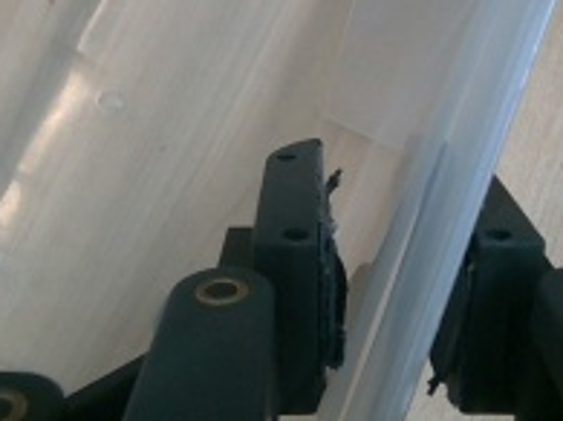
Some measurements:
Give me the depth of the surface at (503, 286). Answer in cm. Answer in JSON. -> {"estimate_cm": 8.1}
Which object lies further away from the lens, the surface at (463, 382) or the surface at (521, 174)? Answer in JSON. -> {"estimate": "surface at (521, 174)"}
how far away is the surface at (64, 122) from the camera in this shot
Answer in cm. Answer in JSON. -> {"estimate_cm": 17.2}
Give me the depth of the surface at (96, 191). Answer in cm. Answer in JSON. -> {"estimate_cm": 16.9}
